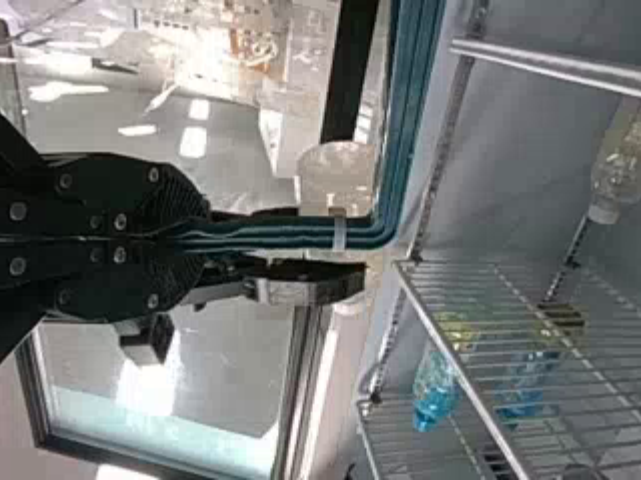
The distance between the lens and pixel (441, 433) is eighty centimetres.
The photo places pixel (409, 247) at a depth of sixty-one centimetres.
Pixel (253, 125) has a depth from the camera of fifty-nine centimetres.
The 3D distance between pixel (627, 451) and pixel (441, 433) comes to thirty centimetres.
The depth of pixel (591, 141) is fifty-eight centimetres.
